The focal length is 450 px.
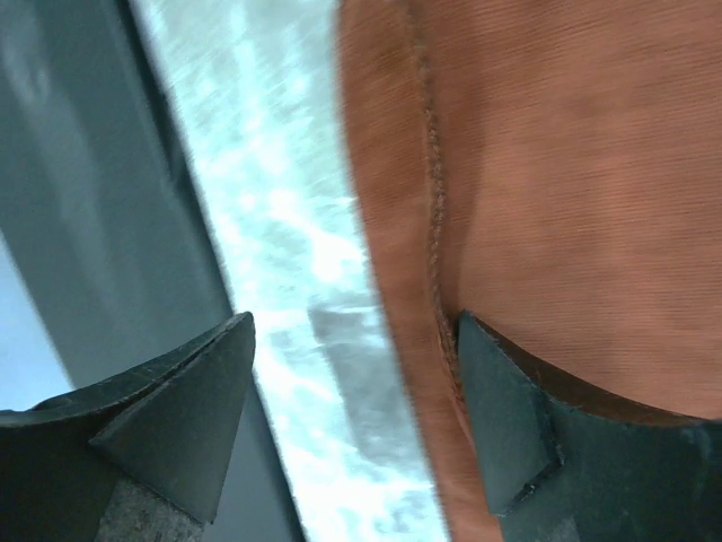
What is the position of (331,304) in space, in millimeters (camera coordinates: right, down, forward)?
(-15, 14, 171)

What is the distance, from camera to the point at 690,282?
0.399ft

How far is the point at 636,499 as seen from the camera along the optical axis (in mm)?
53

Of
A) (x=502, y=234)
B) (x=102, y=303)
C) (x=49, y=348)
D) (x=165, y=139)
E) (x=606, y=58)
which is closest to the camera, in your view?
(x=606, y=58)

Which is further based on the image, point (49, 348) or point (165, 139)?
point (49, 348)

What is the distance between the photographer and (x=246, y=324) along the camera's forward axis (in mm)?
138

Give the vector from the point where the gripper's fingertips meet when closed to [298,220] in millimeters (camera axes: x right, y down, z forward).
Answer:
(-21, -36, 14)

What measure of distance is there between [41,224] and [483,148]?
210 millimetres

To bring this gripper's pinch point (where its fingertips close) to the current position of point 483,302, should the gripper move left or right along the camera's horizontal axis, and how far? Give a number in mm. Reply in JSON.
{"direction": "right", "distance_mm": 42}

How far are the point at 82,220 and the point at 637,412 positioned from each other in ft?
0.732

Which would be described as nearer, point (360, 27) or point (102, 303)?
point (360, 27)

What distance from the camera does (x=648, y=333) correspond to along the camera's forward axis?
5.06 inches

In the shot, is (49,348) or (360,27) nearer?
(360,27)

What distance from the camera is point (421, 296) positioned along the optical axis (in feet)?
0.497

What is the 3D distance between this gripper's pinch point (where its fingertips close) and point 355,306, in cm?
1.9

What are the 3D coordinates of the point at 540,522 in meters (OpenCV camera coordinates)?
(0.030, 0.044, 0.076)

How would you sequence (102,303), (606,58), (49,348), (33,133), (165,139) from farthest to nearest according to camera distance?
(49,348), (102,303), (33,133), (165,139), (606,58)

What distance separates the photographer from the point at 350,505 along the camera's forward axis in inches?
8.15

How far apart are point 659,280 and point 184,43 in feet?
0.566

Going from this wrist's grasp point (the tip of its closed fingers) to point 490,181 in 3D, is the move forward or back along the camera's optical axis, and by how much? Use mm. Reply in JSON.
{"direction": "back", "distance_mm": 19}

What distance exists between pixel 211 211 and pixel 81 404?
114 mm

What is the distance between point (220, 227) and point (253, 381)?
72mm

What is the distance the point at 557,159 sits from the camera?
123 millimetres

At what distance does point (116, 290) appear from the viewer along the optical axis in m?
0.210

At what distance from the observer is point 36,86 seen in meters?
0.184

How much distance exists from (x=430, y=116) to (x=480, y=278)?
0.170ft

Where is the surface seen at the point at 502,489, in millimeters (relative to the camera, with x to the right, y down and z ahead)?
(29, 49, 97)
